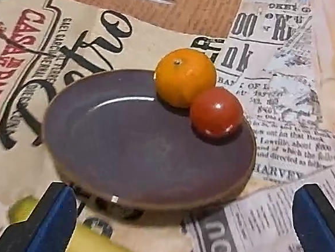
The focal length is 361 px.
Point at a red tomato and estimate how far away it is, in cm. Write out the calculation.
Location: (216, 112)
Edges: (190, 122), (241, 105)
Size in the image = √((241 − 190)² + (122 − 105)²) = 54 px
True size ≈ 5.0 cm
Depth = focal length × true size ÷ size in the image = 361 × 5.0 ÷ 54 = 33.4 cm
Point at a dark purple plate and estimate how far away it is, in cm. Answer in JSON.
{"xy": [124, 146], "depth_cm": 32.3}
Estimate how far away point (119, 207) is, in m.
0.276
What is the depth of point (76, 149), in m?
0.292
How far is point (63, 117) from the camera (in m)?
0.318
